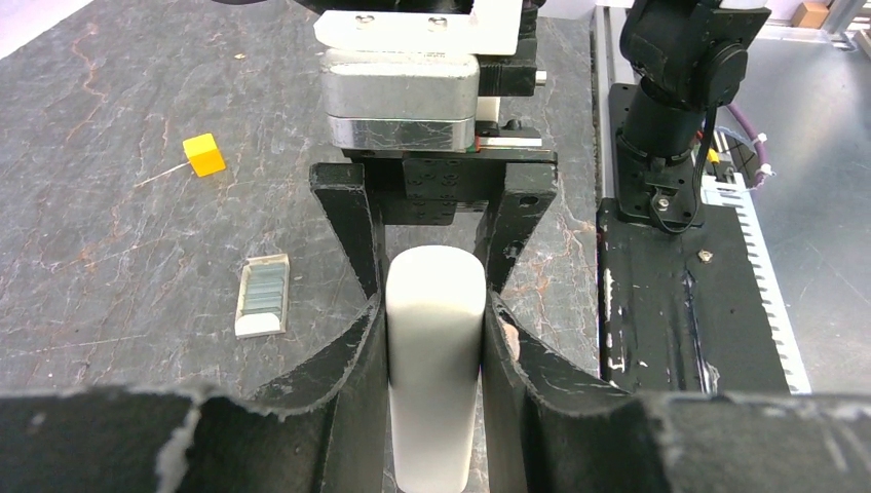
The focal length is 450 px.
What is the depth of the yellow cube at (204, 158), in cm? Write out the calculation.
Real size ~ 3.5 cm
Edges: (195, 136), (211, 173)
Apparent size = sqrt((211 - 195)**2 + (173 - 136)**2) = 40 px
Distance from the camera = focal length * real size / apparent size = 450 * 3.5 / 40 = 39.4 cm
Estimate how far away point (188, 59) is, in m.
0.535
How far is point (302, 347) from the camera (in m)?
0.304
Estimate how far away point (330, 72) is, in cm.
11.2
